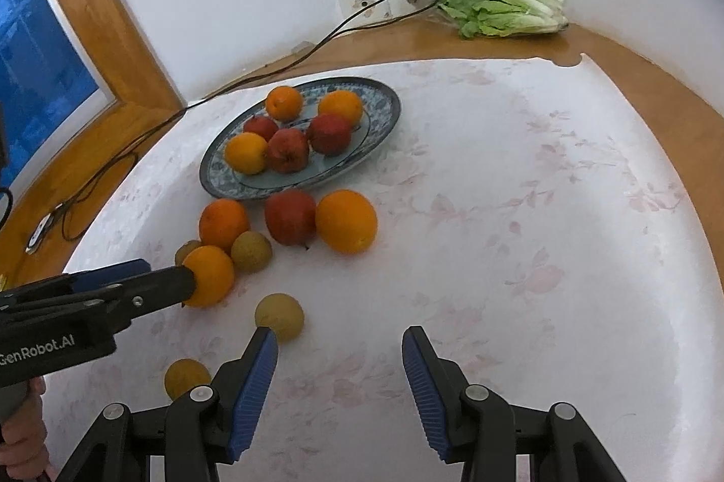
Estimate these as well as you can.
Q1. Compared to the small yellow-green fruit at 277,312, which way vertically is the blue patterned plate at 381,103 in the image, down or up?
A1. Up

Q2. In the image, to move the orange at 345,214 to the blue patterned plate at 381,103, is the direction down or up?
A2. Up

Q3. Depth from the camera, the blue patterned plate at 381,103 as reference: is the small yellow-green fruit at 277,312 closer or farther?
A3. Closer

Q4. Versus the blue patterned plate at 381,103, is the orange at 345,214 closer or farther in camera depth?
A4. Closer

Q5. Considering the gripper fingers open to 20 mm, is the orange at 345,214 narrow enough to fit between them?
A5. No

